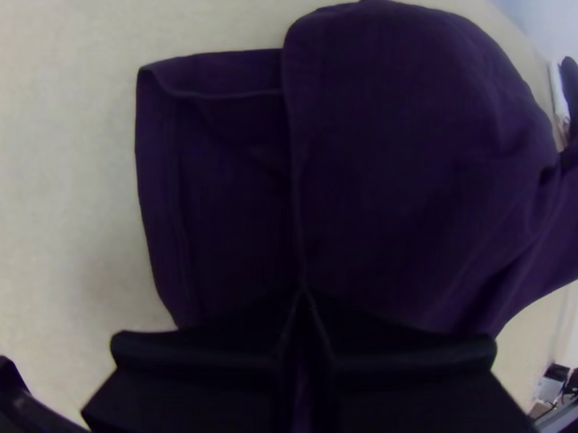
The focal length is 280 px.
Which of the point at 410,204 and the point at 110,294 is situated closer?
the point at 110,294

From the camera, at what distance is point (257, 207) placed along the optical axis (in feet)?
0.349

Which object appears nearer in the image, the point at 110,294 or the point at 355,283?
the point at 110,294

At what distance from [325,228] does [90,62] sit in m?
0.129

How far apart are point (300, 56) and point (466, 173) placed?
0.304 ft

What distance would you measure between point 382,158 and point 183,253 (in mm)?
89

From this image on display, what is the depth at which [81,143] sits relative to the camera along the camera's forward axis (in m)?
0.086

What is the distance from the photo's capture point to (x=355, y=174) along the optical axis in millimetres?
111

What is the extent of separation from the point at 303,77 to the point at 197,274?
0.091 meters

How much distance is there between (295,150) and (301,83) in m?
0.030

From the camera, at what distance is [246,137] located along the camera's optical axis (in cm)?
10.4

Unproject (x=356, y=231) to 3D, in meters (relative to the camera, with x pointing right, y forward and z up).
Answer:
(0.029, 0.114, -0.006)

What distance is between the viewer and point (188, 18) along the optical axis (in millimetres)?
99

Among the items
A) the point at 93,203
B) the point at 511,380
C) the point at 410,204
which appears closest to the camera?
the point at 93,203

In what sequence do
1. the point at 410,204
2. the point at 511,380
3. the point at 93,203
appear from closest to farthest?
the point at 93,203
the point at 410,204
the point at 511,380

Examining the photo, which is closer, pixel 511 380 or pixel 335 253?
pixel 335 253

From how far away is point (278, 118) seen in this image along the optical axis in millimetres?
106

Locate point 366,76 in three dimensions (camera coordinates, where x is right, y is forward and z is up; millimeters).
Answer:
(33, 106, 61)

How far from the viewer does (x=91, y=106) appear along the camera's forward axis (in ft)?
0.284

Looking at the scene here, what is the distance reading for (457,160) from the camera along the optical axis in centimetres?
10.9

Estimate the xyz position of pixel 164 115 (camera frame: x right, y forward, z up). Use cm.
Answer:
(-4.9, 9.6, 4.0)

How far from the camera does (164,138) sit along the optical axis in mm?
96
